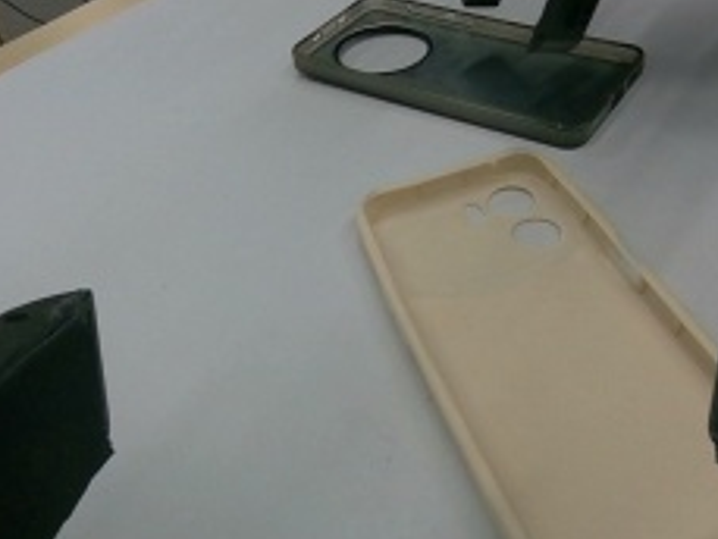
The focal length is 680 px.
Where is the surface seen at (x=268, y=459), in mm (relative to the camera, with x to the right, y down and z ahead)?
(-27, 56, 201)

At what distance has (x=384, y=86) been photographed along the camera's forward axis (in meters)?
0.34

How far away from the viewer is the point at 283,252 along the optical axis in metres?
0.27

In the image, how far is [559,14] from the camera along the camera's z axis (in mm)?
293

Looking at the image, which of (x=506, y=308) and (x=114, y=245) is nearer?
(x=506, y=308)

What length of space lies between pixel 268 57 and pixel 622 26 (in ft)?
0.64

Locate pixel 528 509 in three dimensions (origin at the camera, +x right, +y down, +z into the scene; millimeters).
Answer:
(45, 63, 180)

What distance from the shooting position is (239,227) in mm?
282

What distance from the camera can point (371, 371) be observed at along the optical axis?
0.22 meters

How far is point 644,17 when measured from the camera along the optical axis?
366 millimetres

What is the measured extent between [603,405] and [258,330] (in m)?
0.12

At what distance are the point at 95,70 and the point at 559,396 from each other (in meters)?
0.34

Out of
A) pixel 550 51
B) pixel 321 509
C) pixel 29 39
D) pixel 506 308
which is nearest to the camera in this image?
pixel 321 509

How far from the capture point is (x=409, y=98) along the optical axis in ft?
1.09

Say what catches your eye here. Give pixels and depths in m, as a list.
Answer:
- dark case (475, 64): 0.348 m

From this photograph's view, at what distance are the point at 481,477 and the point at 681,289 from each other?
0.332 feet

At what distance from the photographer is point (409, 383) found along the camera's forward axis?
215 millimetres

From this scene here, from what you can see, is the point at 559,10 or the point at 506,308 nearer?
the point at 506,308
